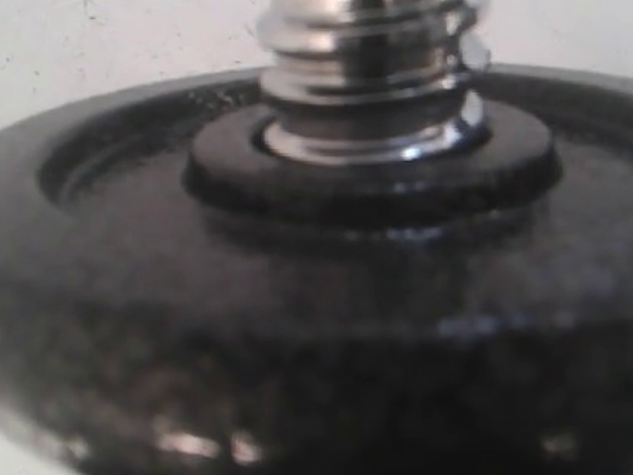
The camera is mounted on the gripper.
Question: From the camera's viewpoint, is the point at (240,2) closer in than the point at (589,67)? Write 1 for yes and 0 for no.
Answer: 1

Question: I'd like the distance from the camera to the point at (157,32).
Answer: 152 mm from the camera.

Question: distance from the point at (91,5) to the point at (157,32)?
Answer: The distance is about 13 mm.

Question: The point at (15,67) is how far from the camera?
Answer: It's about 148 mm away.

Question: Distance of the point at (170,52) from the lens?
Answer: Close to 153 mm.

